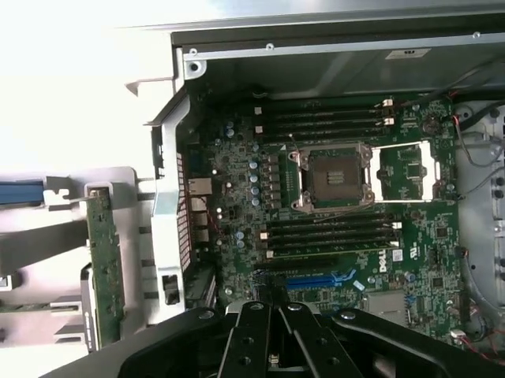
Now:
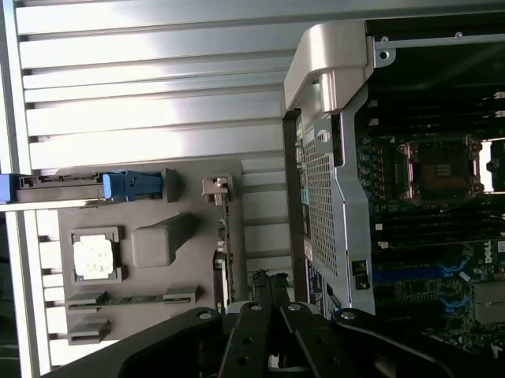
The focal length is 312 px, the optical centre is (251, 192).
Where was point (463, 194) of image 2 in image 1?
[357, 202]
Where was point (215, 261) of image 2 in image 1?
[86, 270]
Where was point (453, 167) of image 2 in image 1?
[345, 175]
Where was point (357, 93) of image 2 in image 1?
[175, 105]
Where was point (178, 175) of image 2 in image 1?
[72, 182]
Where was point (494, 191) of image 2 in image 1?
[385, 200]
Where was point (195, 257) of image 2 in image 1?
hidden
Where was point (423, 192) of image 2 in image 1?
[314, 200]
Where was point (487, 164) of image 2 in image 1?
[377, 172]
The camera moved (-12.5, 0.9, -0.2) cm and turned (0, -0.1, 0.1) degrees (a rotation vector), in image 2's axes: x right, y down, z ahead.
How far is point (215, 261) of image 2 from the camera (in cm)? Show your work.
Match in image 1: (86, 270)
Lens distortion: small
With the camera's turn undone = (86, 270) rotated by (0, 0.1, -0.1) degrees = (87, 270)
Parallax in x = 87 - 215 = -128 px
Pixels from centre = 87 - 251 = -164 px
Depth = (focal length · move right - pixels from centre · move ahead) / parallax = (312 · (-12.5) - (-164) · (-0.2)) / (-128) = (-3900 - 32.8) / (-128) = -3932.8 / (-128) = 30.7 cm
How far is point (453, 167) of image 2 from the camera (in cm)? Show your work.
Match in image 1: (345, 175)
Lens distortion: small
With the camera's turn undone = (345, 175) rotated by (0, 0.1, -0.1) degrees = (346, 175)
Parallax in x = 346 - 453 = -107 px
Pixels from centre = 346 - 251 = 95 px
Depth = (focal length · move right - pixels from centre · move ahead) / parallax = (312 · (-12.5) - 95 · (-0.2)) / (-107) = (-3900 - (-19)) / (-107) = -3881 / (-107) = 36.3 cm
